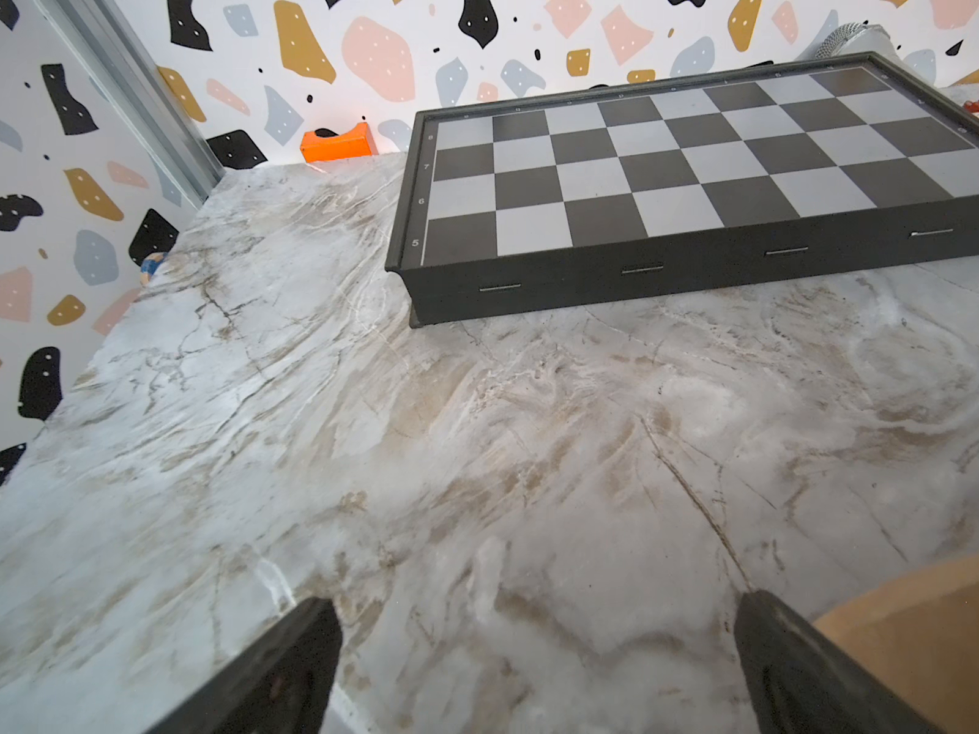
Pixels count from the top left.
How far past the fingertips, in the pointing direction, is the orange block?
Answer: Roughly 35.4 cm.
teleop check: sideways distance from claw to the folded chessboard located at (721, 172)?
Answer: 10.6 cm right or so.
From the end effector's own viewpoint, up or down to point at the orange block?
Answer: Nudge it up.
How far is the orange block displaced sideways from the gripper fingers?
Answer: About 17.9 cm left.
